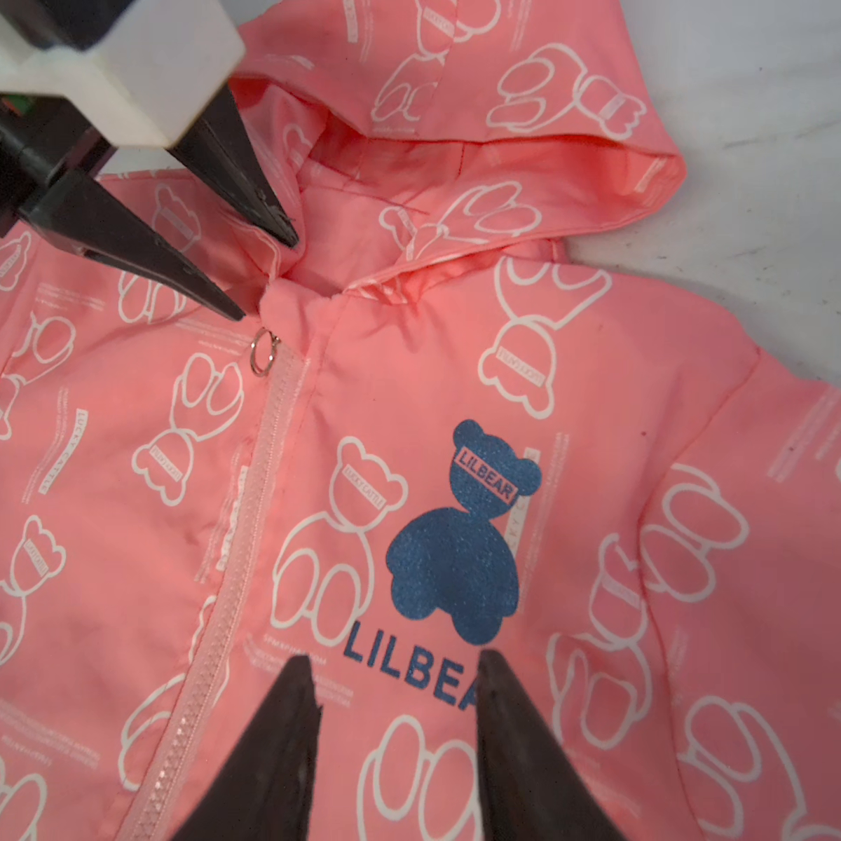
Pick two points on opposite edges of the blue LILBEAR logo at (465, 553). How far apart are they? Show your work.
Actual size ≈ 5.9 cm
Opposite edges: (434, 610), (519, 459)
Size in pixels = √((519 - 434)² + (610 - 459)²) = 173 px
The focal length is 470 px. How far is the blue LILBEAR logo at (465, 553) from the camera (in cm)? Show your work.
Depth = focal length × actual size / size in pixels = 470 × 5.9 / 173 = 16.0 cm
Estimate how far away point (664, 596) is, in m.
0.154
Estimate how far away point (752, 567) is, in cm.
15.1
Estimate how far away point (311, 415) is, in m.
0.201
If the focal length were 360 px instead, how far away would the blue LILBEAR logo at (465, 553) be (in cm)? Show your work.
Depth = focal length × actual size / size in pixels = 360 × 5.9 / 173 = 12.3 cm
